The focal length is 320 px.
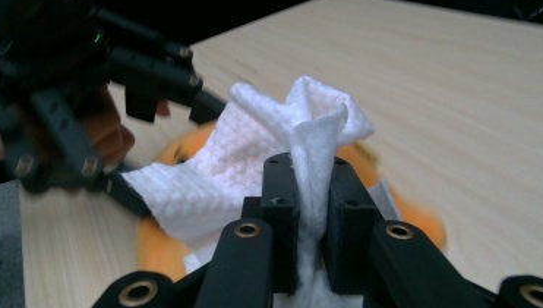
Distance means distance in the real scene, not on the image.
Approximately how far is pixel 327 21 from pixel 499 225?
422 millimetres

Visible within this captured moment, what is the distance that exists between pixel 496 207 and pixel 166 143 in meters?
0.290

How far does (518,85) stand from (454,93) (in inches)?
2.39

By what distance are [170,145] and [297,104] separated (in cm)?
20.5

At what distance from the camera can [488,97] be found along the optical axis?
0.306m

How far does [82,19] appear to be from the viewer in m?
0.165

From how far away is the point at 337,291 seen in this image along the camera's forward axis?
77mm

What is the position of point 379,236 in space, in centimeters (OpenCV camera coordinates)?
(2.2, 1.7, 6.5)

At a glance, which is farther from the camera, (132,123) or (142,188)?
(132,123)

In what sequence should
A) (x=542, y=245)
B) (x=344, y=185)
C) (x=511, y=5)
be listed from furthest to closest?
(x=511, y=5) > (x=542, y=245) > (x=344, y=185)

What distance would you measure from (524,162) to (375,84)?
16.1 cm

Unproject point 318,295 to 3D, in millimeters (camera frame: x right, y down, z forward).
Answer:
(12, 36, 80)

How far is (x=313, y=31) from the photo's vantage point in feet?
1.642

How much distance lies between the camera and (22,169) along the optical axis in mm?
124

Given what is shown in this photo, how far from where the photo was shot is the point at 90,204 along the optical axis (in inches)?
10.76

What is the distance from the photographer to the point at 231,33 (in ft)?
1.795

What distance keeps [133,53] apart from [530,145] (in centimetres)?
29.4

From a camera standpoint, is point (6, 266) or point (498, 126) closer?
point (498, 126)

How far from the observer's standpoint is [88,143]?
138 mm

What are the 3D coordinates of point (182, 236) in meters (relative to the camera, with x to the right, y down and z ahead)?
(-0.032, 0.029, 0.113)

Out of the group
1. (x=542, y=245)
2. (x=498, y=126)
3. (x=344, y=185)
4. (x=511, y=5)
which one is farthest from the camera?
(x=511, y=5)

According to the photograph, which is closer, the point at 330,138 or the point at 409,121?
the point at 330,138

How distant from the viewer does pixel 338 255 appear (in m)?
0.075
